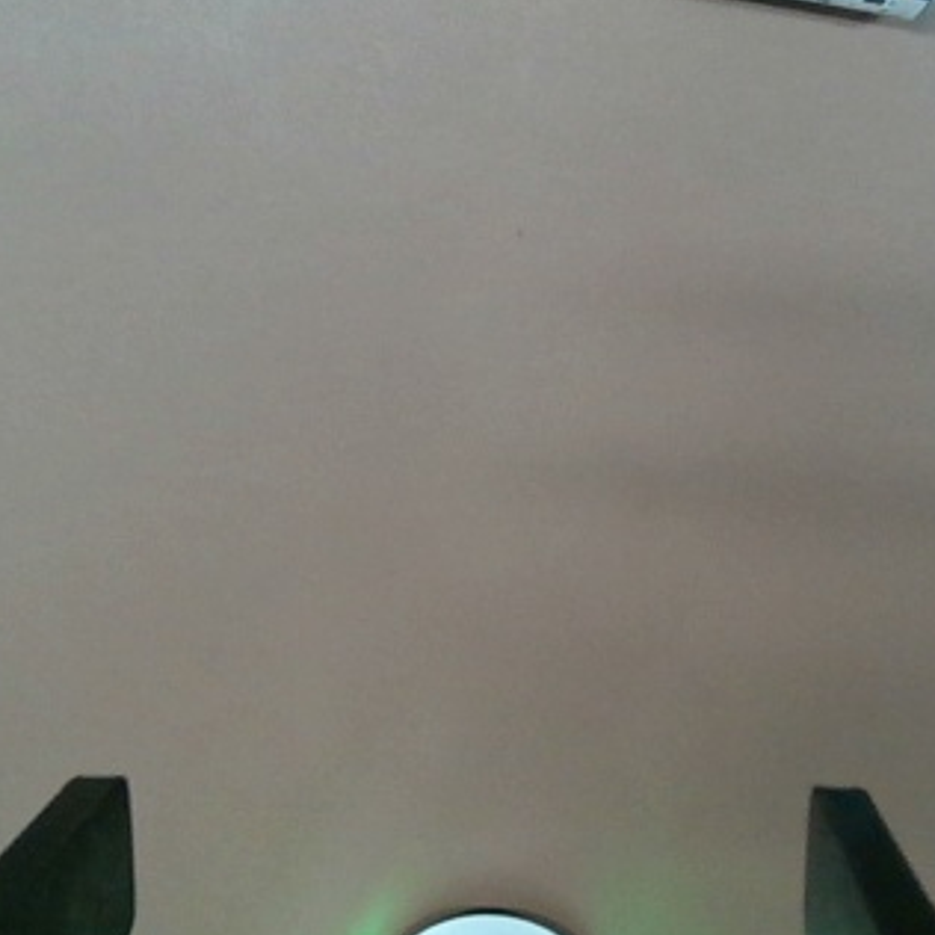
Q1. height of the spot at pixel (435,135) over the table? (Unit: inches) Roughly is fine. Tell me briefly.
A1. Its height is 0 in.

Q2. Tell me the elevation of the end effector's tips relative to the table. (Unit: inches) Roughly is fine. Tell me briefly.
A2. I'd estimate 19 in.

